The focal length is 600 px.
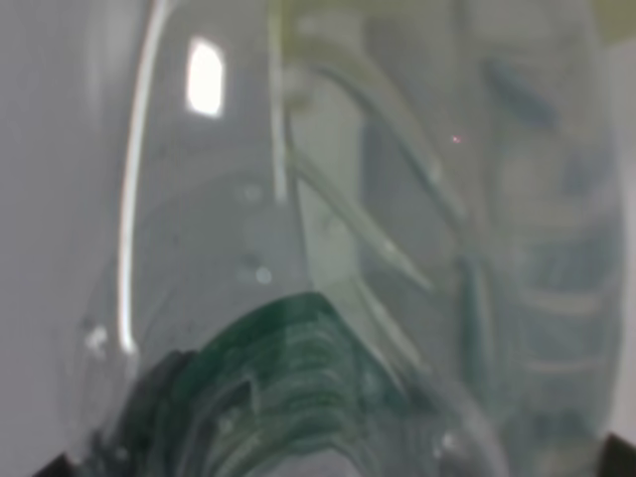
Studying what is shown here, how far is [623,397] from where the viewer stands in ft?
0.892

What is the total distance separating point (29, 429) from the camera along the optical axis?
1.027ft

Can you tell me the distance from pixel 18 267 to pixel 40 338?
3.6 cm

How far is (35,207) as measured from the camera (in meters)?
0.286

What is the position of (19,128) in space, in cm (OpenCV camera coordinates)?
(-13.4, -4.7, 27.4)

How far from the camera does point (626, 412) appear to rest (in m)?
0.272

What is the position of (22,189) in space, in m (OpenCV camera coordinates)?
(-0.136, -0.021, 0.282)

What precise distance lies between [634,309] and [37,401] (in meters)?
0.288

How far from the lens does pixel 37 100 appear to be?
0.272 meters

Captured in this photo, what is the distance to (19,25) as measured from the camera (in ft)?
0.870

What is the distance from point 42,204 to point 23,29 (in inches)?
3.06

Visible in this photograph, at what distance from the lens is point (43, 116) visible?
0.899 ft

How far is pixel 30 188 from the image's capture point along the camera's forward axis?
0.283 m

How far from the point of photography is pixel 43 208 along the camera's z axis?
0.939 feet

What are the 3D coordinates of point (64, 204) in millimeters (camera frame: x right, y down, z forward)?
(-119, -14, 286)

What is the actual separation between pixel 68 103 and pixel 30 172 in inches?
1.44
